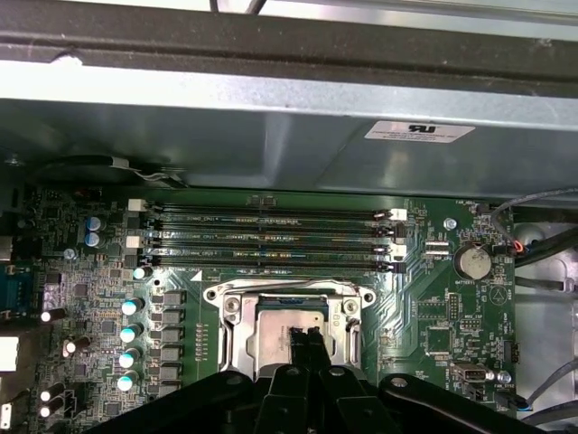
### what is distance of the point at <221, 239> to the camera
21.5cm

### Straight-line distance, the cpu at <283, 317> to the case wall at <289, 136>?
12.0cm

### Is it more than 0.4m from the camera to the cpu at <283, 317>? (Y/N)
N

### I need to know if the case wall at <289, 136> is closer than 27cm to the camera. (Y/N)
Y

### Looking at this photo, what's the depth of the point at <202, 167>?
18.3cm

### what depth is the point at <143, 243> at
19.9cm

